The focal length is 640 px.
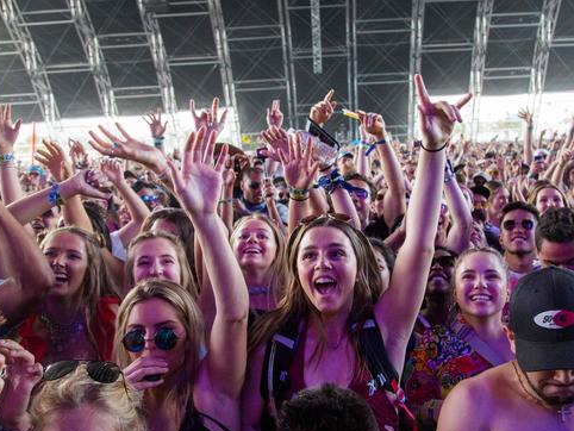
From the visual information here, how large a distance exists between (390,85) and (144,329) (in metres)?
19.1

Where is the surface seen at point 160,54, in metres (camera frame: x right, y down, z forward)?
(-3.82, -4.86, 19.22)

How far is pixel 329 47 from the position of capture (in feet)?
64.1

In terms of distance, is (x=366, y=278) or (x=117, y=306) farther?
(x=117, y=306)

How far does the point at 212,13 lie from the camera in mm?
18570

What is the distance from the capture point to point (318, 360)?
2.38 meters

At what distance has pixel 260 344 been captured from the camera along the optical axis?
245cm

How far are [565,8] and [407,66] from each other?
191 inches

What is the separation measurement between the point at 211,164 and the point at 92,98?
19.1m

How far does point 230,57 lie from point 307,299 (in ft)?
59.2

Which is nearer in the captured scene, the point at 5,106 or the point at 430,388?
the point at 430,388

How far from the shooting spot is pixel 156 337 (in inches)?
91.5

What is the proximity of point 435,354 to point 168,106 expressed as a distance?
59.8 feet

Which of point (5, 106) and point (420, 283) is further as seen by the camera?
point (5, 106)

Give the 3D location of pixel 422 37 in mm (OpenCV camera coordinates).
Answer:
(4127, -5439, 19646)

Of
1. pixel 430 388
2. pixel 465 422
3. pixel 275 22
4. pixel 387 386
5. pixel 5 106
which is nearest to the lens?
pixel 465 422

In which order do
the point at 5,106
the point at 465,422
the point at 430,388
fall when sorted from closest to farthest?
the point at 465,422 → the point at 430,388 → the point at 5,106

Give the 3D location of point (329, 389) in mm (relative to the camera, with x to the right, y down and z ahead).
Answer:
(94, 389, 1433)

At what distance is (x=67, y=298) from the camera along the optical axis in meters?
3.04

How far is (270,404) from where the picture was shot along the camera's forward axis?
2281 mm

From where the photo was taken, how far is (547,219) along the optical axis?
3.48 m

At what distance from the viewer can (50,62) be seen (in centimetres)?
1969

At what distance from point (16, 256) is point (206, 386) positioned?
1099 millimetres
